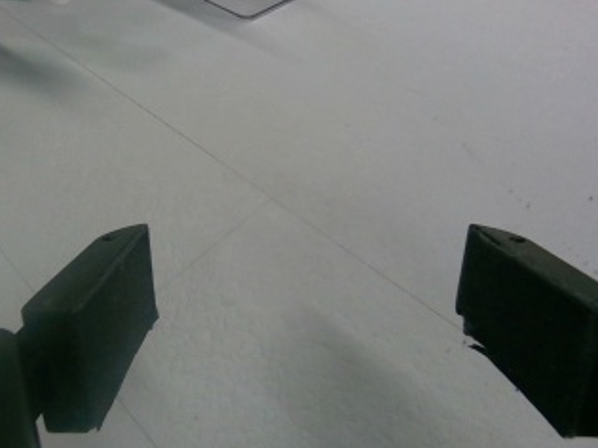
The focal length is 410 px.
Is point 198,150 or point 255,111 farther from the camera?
point 255,111

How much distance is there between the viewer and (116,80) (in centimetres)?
22.3

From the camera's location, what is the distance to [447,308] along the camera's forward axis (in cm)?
15.2

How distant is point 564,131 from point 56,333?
0.24 metres

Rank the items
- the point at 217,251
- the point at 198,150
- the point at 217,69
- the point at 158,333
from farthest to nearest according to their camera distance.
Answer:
1. the point at 217,69
2. the point at 198,150
3. the point at 217,251
4. the point at 158,333

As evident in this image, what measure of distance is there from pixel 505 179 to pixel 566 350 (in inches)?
5.36

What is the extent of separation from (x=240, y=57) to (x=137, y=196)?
0.12m

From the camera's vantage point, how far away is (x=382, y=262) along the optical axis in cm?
16.2

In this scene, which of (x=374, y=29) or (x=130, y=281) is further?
(x=374, y=29)

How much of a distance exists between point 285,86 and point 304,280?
12.1 centimetres

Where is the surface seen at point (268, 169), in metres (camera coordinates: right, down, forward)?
(-0.014, -0.025, 0.188)

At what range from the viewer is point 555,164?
0.20m

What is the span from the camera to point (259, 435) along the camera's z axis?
0.12 meters

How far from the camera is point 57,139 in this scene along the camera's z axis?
0.630ft

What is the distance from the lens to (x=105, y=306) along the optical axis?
7.1 cm

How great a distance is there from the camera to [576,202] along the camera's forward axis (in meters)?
0.19

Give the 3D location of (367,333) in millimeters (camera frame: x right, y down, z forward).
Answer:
(23, 38, 144)

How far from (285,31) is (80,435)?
24.3cm

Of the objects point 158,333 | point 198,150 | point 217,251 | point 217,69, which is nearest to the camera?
point 158,333

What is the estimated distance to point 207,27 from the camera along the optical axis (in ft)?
0.86

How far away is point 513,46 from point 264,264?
21.7 centimetres

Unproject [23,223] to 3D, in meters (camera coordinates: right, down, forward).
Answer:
(-0.113, 0.000, 0.161)

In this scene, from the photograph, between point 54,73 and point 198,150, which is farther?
point 54,73
